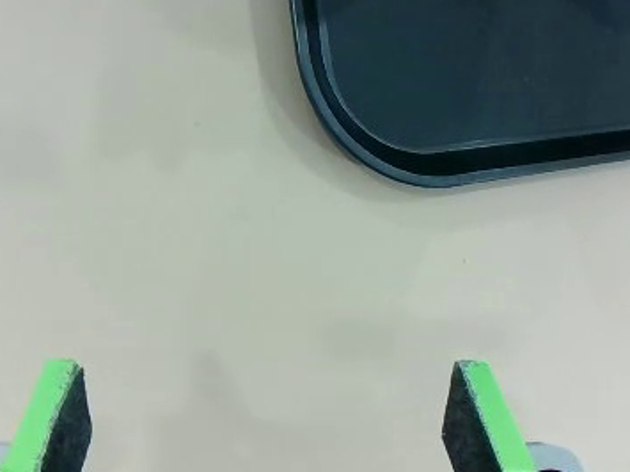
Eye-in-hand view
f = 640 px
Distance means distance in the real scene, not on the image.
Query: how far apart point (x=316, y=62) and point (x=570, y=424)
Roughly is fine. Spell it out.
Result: twenty-three centimetres
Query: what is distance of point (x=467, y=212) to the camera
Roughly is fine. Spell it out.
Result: twenty-nine centimetres
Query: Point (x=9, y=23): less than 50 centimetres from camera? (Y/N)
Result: Y
